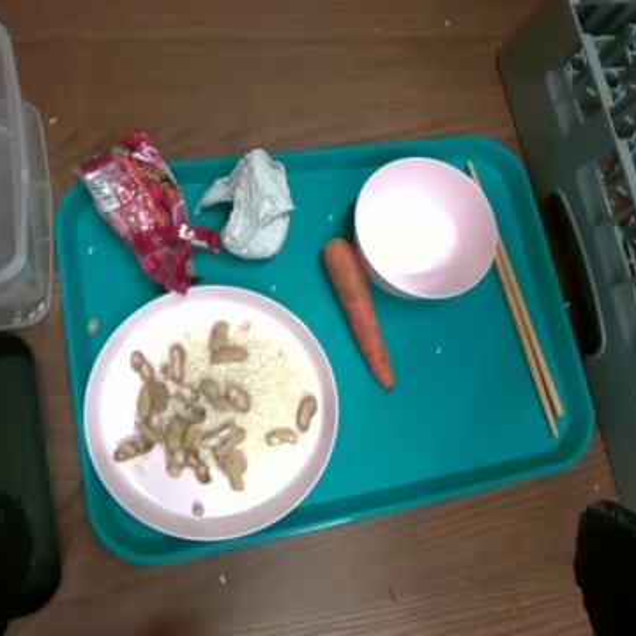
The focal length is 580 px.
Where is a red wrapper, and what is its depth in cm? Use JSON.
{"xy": [145, 209], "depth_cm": 43.9}
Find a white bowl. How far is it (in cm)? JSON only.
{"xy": [424, 225], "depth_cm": 49.5}
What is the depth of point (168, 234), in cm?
44.2
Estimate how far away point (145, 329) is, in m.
0.437
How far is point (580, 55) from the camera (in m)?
0.479
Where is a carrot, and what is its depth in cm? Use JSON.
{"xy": [359, 310], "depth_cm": 45.9}
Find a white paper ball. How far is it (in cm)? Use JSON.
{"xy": [251, 200], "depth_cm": 43.4}
